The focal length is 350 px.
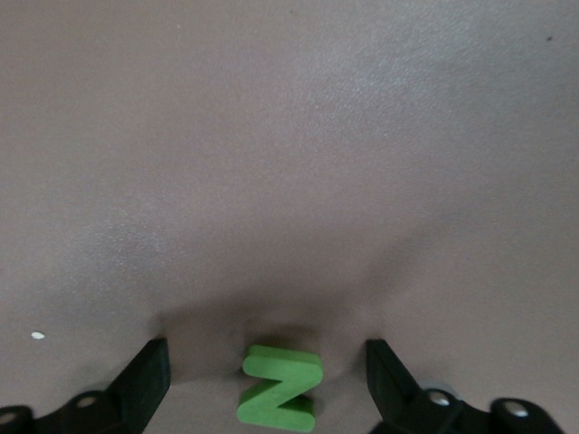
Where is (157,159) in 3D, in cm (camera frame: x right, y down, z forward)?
(-5.4, -2.4, 14.0)

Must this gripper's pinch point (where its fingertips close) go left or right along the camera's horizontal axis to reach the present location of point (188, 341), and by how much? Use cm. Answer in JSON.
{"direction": "left", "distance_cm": 3.3}

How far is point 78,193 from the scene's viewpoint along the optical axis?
0.472 feet

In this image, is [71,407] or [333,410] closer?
[71,407]

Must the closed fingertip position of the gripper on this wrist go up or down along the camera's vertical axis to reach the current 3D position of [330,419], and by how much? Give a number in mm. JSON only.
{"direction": "down", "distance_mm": 26}

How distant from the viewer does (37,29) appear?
13.8 cm

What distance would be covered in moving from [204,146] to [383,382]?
11.1 cm

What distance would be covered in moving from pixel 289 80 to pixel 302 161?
3.1 centimetres

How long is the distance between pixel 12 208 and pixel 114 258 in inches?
1.92

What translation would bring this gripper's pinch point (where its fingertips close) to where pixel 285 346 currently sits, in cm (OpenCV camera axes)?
(0.8, -0.6, -1.8)

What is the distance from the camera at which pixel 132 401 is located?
117 millimetres

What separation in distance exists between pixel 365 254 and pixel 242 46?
9.4cm

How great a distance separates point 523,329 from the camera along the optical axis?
0.140 metres

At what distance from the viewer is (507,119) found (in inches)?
5.18

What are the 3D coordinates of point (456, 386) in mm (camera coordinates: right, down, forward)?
(69, 70, 145)

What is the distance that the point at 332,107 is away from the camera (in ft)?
0.440

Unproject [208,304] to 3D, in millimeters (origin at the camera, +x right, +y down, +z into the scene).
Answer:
(-35, 36, 145)

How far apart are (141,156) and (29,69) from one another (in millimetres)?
58

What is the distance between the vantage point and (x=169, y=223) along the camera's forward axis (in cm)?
14.3

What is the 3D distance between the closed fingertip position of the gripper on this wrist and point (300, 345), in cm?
2.5

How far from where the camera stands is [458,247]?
0.138m

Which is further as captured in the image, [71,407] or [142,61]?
[142,61]

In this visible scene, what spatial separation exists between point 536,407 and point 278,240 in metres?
0.096

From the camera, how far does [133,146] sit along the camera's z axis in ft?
0.460
